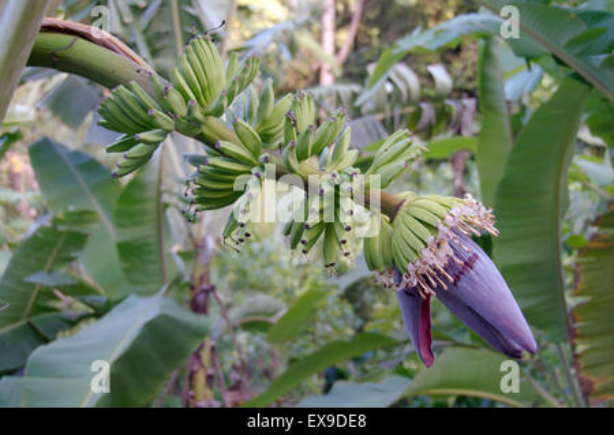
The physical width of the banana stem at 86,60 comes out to 2.0 in.
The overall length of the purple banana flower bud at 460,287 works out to 10.6 in.
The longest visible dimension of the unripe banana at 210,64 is 3.7 in.
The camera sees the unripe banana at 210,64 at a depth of 49.2 in.
